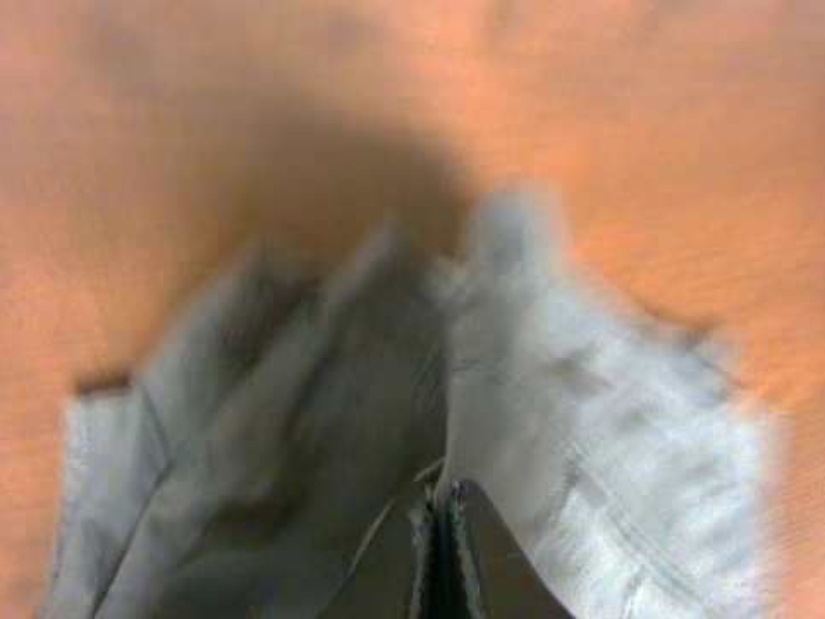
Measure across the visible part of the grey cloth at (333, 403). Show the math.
Physical span ~ 34.8 cm
Endpoints: (70, 404), (730, 402)
Span in pixels = sqrt((730 - 70)**2 + (404 - 402)**2) = 660 px
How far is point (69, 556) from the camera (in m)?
0.236
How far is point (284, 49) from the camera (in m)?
0.310
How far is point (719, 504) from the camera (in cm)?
31.6
